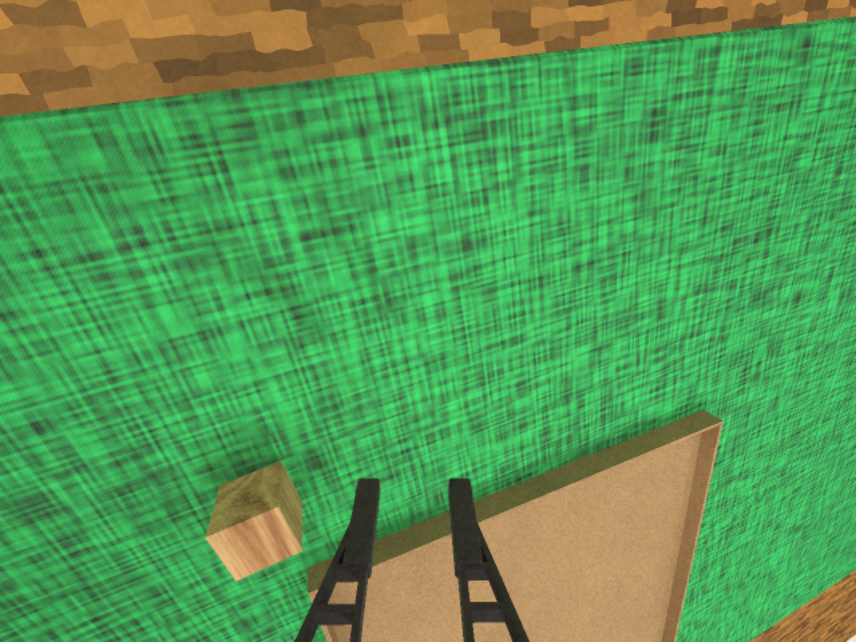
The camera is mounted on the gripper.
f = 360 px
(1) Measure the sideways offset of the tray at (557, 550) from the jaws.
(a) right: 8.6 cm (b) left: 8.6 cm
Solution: (a)
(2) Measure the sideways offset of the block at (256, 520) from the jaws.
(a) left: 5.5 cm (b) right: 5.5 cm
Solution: (a)
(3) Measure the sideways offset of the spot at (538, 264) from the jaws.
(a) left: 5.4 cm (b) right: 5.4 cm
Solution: (b)
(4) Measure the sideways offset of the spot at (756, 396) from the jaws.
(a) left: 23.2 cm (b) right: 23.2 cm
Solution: (b)
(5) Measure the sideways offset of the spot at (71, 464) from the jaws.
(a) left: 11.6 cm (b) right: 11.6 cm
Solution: (a)
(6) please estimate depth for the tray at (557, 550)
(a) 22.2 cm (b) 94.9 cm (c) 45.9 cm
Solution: (a)
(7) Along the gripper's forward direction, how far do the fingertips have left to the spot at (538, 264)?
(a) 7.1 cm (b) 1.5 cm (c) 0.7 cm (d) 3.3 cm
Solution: (a)
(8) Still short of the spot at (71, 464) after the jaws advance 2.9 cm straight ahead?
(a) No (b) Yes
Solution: (a)
